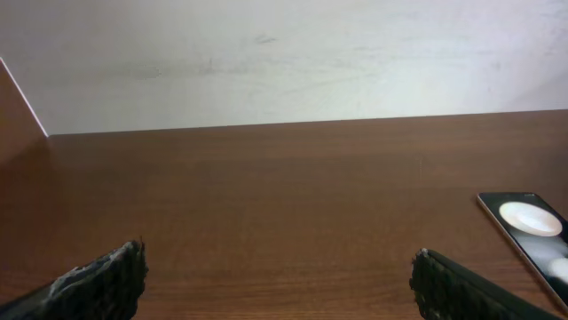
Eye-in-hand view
**Question:** Which way should the end effector shift to line up with the phone, left or right?
**Answer:** right

**Question:** Along the approach vector, what's the offset from the TCP to the phone? A rough figure will do. Say it as you would aloud.
**Answer:** eighteen centimetres

